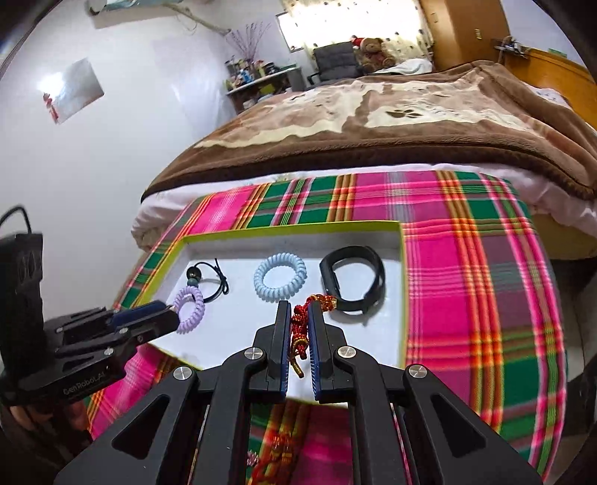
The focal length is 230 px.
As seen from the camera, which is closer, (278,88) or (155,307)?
(155,307)

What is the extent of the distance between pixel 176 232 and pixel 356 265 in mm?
328

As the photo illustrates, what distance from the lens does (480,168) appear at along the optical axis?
295mm

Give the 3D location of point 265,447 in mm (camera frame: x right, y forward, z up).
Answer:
(-23, 121, -144)

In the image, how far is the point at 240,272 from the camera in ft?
0.822

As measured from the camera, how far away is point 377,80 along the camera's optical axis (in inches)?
46.31

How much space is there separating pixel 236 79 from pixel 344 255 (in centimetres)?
260.7

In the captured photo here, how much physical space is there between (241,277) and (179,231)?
0.701 ft

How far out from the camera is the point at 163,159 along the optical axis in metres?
1.405

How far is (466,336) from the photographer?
12.8cm

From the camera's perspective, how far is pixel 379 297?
171 millimetres

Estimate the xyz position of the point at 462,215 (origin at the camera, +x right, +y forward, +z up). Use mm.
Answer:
(178, 197, 37)

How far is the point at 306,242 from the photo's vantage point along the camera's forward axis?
0.762ft

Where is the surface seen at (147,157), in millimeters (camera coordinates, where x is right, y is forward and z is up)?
(-1053, 1280, 661)

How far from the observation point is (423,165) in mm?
352

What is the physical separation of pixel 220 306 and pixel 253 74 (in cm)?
267.9

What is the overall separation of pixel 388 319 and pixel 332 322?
0.045 metres

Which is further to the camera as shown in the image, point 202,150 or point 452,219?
point 202,150

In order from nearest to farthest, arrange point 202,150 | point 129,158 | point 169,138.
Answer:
point 202,150
point 129,158
point 169,138

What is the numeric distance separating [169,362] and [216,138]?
878 millimetres

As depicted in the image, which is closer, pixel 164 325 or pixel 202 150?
pixel 164 325

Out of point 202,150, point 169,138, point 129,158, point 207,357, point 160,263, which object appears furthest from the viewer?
point 169,138

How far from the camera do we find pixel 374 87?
0.999 metres
